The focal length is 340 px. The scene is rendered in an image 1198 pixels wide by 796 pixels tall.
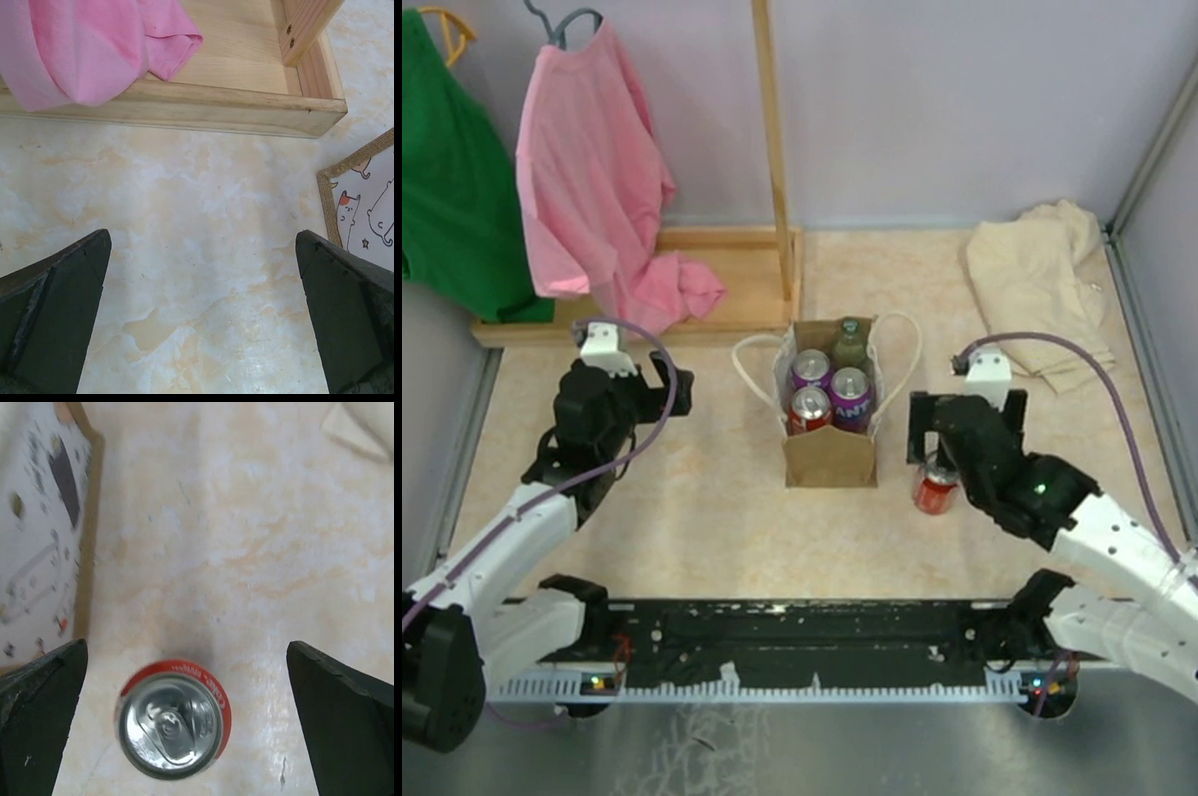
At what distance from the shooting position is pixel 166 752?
0.164 meters

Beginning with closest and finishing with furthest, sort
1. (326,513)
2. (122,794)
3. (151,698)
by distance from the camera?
(151,698) < (122,794) < (326,513)

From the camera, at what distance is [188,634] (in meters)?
0.289

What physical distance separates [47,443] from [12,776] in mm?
197

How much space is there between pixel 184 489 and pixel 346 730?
0.259m

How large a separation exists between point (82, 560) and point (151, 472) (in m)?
0.102

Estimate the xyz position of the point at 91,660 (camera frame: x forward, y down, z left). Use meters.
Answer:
(0.287, 0.053, 0.091)

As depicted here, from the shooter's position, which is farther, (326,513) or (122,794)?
(326,513)

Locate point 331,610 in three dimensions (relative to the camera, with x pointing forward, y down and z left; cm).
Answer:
(29.0, 1.0, -11.6)

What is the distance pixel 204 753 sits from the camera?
164 mm

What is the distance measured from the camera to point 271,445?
312mm

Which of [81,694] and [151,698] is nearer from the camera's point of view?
[151,698]

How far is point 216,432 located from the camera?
0.315 meters

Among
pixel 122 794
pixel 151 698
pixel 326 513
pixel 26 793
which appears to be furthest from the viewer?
pixel 326 513

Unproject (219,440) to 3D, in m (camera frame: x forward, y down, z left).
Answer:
(0.314, -0.148, -0.021)

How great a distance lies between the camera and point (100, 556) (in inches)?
11.78

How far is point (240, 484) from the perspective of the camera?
1.008 ft

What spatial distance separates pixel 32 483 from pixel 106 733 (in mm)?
199

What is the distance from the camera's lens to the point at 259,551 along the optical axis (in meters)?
0.298

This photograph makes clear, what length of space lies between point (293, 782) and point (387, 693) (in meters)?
0.223

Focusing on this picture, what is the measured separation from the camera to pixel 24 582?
191 mm

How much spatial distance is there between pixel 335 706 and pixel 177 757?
0.302 feet
